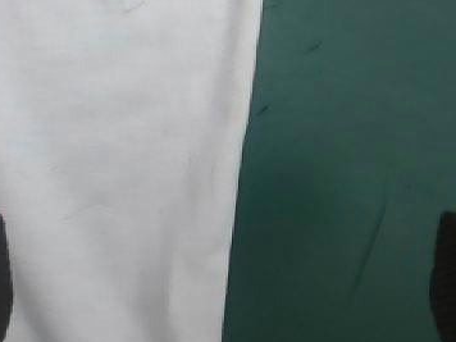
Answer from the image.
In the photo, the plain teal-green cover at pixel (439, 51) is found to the right of the gripper.
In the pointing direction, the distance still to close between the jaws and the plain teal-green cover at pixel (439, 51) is 5.5 in.
